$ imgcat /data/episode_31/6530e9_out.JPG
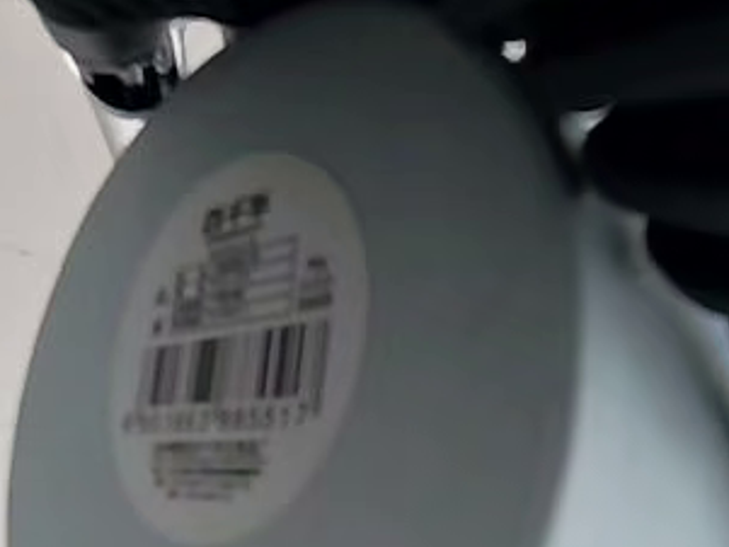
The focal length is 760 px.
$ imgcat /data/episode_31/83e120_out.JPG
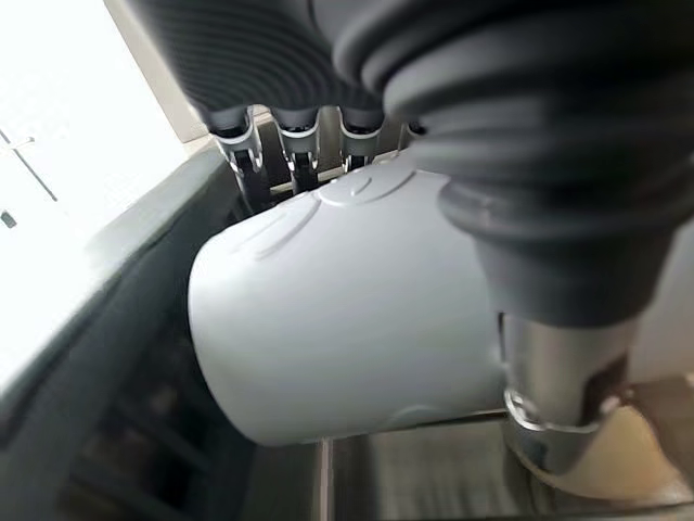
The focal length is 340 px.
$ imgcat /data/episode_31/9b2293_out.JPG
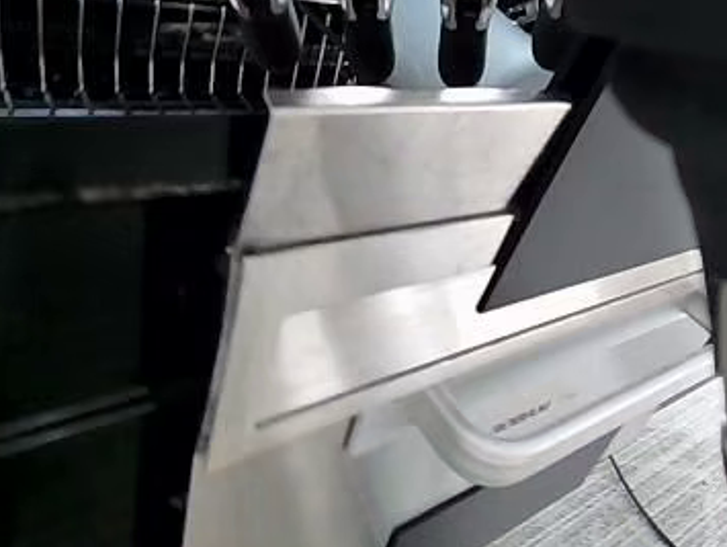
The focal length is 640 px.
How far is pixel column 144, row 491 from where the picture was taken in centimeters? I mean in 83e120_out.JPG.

8.9 centimeters

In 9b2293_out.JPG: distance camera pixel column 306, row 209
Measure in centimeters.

16.8 centimeters

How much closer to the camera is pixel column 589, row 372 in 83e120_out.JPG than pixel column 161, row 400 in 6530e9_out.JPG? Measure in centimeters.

2.9 centimeters

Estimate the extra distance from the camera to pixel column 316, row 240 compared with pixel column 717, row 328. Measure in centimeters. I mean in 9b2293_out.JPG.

9.5 centimeters

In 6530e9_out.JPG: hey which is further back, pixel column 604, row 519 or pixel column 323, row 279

Pixel column 323, row 279

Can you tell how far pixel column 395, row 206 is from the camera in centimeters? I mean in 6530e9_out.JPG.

8.0 centimeters

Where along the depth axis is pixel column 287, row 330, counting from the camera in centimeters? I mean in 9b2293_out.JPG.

19.8 centimeters

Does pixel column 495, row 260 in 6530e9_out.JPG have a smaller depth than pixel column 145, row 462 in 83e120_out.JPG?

Yes

